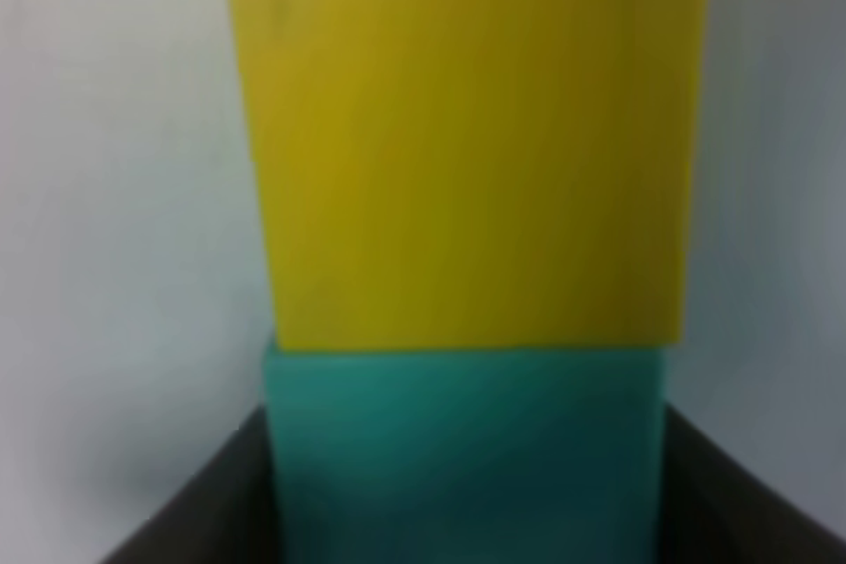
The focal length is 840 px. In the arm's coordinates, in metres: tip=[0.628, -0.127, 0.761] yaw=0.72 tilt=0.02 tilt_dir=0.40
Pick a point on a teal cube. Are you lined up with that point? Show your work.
Teal cube: at (466, 454)
Spot straight below the gripper: (446, 449)
Offset right in the picture: about 0.000 m
Offset up in the picture: about 0.016 m
Picture right, in the arm's axes = (cos(yaw), sin(yaw)) = (cos(0.72), sin(0.72)) = (0.752, 0.659)
Picture up, in the arm's axes = (-sin(yaw), cos(yaw)) = (-0.659, 0.752)
Move = offset right * picture right + offset up * picture up = 0.000 * (0.752, 0.659) + 0.016 * (-0.659, 0.752) = (-0.011, 0.012) m
Target = tip + move = (0.628, -0.127) + (-0.011, 0.012) = (0.617, -0.115) m
Distance to move = sqrt((-0.011)^2 + 0.012^2) = 0.016 m
Lined up (within 0.02 m)? 0.016 < 0.02, so yes
